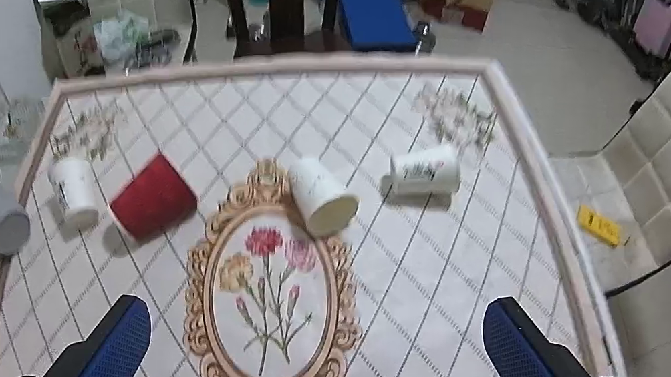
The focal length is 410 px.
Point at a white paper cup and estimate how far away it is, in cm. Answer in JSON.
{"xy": [327, 207], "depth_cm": 50.5}
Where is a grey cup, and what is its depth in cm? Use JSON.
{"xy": [1, 222], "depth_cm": 46.2}
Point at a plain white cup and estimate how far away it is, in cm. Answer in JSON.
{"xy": [71, 177], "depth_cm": 52.0}
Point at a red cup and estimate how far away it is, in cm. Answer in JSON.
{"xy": [157, 197], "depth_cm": 49.9}
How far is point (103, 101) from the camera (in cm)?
69.0
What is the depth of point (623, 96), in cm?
188.2
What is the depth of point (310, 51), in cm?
131.2
